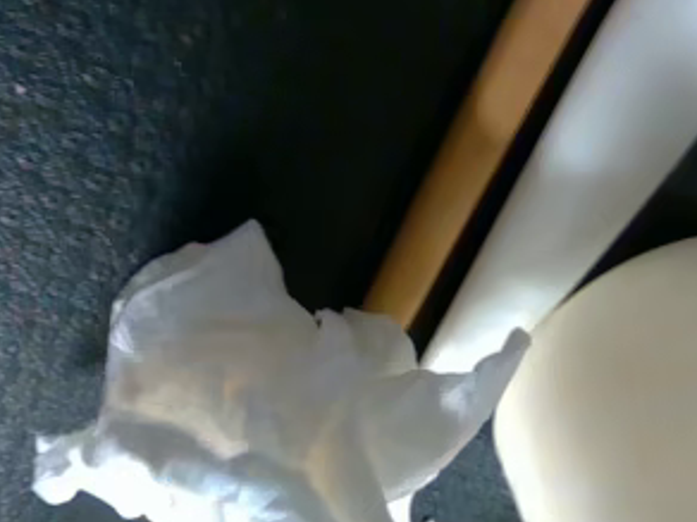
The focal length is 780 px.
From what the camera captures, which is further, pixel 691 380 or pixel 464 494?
pixel 464 494

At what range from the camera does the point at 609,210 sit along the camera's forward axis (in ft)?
0.368

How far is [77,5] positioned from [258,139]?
28mm

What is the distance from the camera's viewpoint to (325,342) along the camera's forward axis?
0.096 metres

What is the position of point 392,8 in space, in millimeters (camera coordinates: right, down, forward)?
(5, -31, 98)

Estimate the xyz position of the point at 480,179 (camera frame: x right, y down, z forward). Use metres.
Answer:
(0.017, -0.011, 0.107)

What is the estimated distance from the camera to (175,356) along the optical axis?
91mm

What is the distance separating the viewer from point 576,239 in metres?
0.114

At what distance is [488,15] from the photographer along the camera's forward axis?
10.1cm

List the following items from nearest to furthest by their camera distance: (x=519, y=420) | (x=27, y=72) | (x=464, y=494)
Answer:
(x=27, y=72) → (x=519, y=420) → (x=464, y=494)

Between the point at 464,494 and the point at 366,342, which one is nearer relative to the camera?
the point at 366,342

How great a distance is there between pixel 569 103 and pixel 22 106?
6.9cm

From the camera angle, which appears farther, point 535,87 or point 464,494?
point 464,494

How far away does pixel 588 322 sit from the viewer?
0.115m

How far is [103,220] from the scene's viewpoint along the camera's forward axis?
0.105 m

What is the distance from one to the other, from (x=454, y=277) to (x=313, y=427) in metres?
0.041

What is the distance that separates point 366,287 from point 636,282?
3.8 centimetres

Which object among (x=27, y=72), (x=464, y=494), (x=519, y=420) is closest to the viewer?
(x=27, y=72)

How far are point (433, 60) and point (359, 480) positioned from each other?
5.4 centimetres

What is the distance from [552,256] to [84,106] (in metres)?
0.068

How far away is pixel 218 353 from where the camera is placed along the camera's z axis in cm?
9.1

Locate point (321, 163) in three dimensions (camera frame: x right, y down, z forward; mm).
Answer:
(-4, -13, 107)

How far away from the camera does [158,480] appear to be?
85 millimetres
